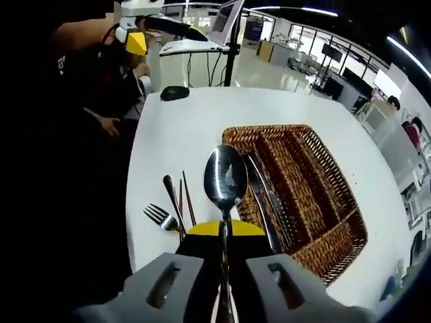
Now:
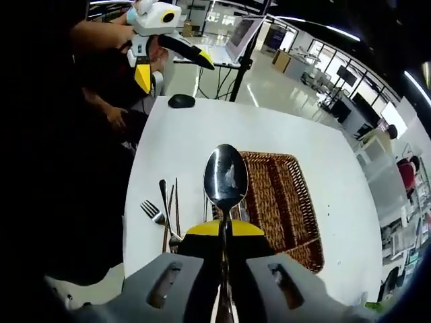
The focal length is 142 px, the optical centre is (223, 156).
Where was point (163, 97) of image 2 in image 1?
[154, 94]
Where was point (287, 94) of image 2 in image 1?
[278, 82]
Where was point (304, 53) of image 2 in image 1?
[286, 38]
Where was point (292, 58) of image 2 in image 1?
[275, 46]
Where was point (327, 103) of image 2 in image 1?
[318, 84]
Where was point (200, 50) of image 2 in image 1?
[189, 25]
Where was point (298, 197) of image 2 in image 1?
[324, 169]
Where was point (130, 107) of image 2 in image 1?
[123, 116]
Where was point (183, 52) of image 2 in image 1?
[170, 29]
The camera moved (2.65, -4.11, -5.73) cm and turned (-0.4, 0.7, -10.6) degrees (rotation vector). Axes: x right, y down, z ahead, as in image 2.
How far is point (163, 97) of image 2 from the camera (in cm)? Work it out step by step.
Match in image 1: (154, 94)
Lens distortion: too large to triangulate
Estimated depth ≈ 49.5 cm
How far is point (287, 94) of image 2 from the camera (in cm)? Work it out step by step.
Match in image 1: (278, 82)
Lens distortion: too large to triangulate
Estimated depth ≈ 299.8 cm
